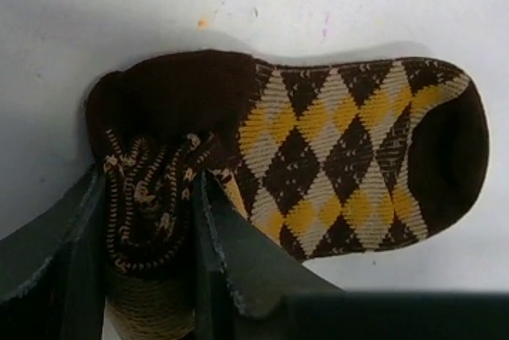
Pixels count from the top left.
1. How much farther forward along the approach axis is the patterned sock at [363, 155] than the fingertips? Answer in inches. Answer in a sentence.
Projected onto the approach axis, the distance from the fingertips to the patterned sock at [363, 155] comes to 1.6 inches.
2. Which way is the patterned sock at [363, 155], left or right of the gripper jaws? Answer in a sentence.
From the hand's current position, the patterned sock at [363, 155] is to the right.
